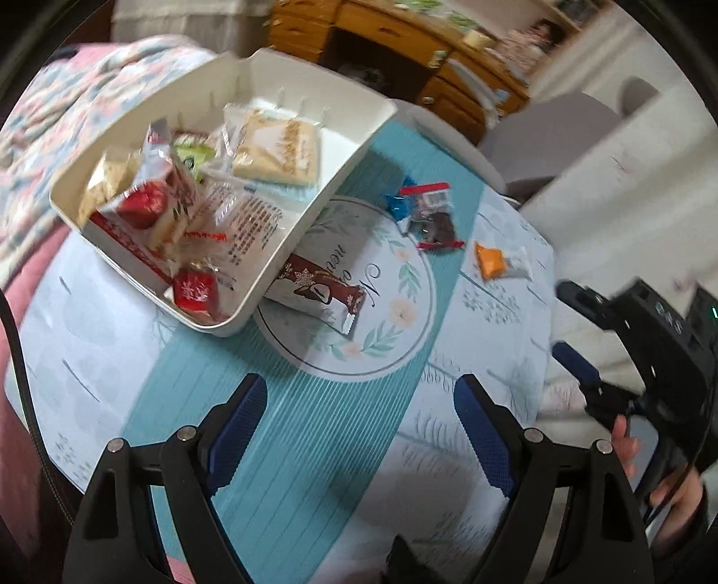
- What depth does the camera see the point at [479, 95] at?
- About 0.656 metres from the camera.
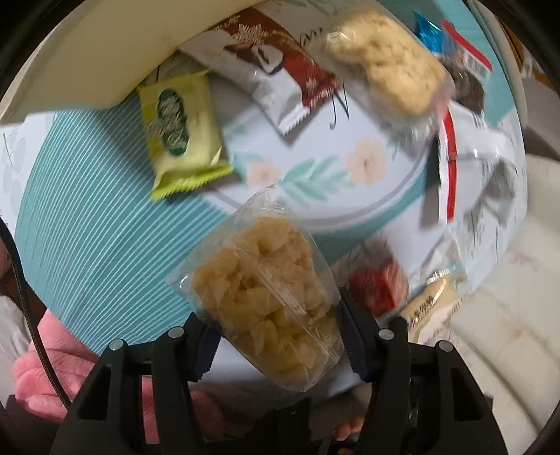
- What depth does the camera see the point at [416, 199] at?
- About 0.112 metres from the camera.
